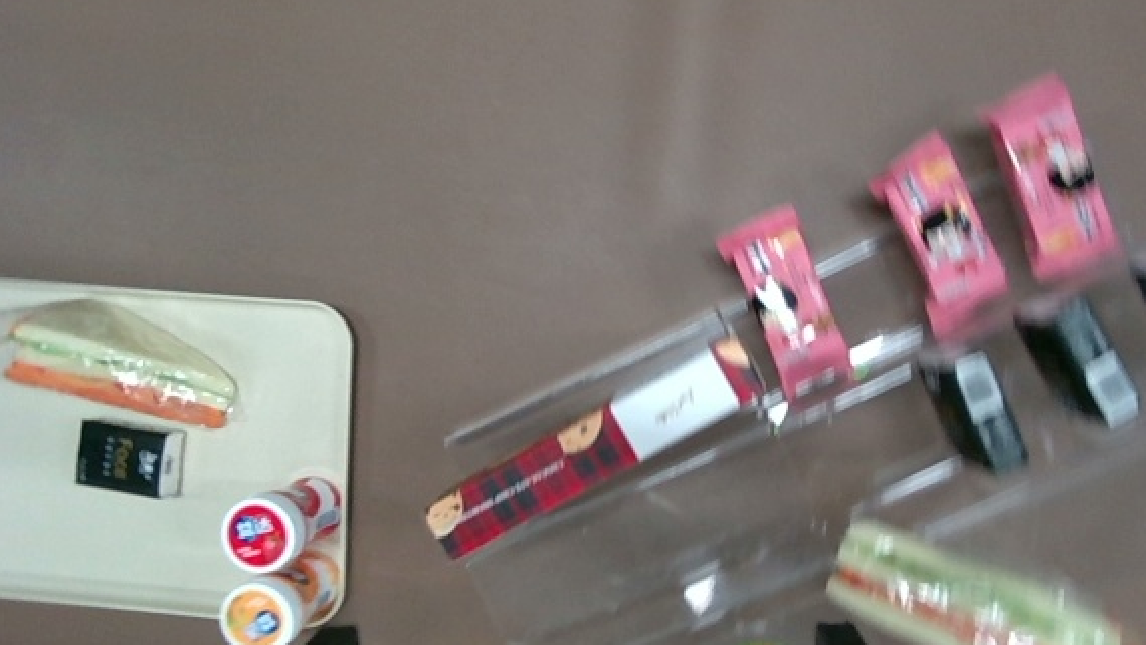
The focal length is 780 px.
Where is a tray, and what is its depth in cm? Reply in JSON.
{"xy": [69, 543], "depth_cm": 64.9}
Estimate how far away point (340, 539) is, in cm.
62.4
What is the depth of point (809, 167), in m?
0.585
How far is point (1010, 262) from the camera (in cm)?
56.6
